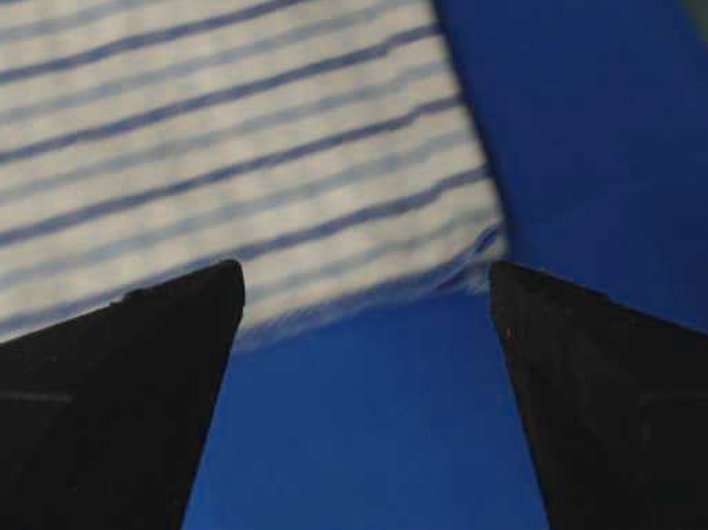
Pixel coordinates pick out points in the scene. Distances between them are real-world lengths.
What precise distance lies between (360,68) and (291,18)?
0.03 meters

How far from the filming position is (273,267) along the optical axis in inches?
10.96

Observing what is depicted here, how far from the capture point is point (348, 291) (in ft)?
0.91

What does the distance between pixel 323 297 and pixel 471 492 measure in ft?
0.24

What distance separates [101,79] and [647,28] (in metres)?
0.19

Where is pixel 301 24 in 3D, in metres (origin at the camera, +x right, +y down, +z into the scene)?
(-0.018, -0.082, 0.304)

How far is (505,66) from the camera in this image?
0.997ft

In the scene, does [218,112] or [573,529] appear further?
[218,112]

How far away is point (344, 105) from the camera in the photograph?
29.5 cm

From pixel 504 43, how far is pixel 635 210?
0.239ft

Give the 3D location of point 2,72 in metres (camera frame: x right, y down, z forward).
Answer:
(-0.114, -0.062, 0.293)

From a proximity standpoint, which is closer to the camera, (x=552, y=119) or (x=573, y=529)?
(x=573, y=529)

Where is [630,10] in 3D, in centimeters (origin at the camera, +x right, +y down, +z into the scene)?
(9.7, -9.0, 31.2)

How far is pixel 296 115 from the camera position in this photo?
0.963 feet

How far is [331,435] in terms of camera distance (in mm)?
267

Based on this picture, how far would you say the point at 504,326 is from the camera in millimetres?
145

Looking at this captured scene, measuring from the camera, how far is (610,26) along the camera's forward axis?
310mm

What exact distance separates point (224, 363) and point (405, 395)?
0.438 ft

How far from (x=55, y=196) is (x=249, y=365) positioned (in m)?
0.08

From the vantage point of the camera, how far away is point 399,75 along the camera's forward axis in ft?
0.98

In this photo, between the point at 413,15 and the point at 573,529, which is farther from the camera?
the point at 413,15
